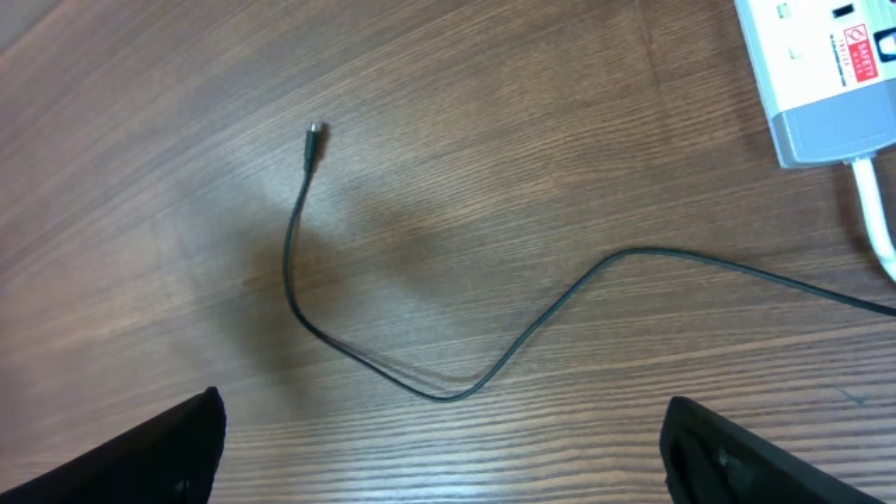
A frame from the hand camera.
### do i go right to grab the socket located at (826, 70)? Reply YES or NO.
YES

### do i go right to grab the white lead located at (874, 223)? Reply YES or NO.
YES

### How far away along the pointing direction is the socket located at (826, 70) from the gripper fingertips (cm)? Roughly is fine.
Approximately 17 cm

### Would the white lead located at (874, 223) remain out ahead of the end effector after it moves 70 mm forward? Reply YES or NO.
YES

